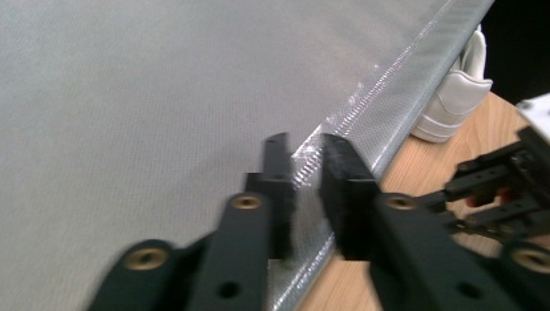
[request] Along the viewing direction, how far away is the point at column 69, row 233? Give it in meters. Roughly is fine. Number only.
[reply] 0.09
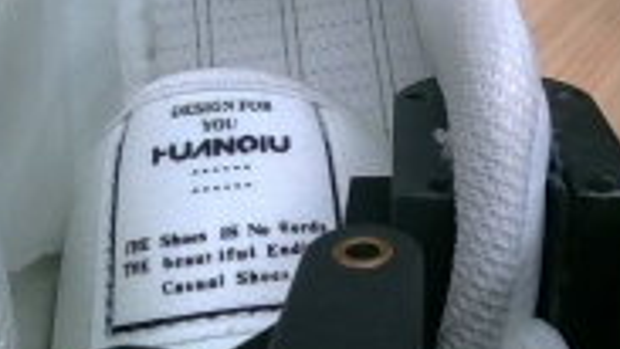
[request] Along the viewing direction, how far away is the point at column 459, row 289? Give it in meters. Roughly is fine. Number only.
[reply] 0.08
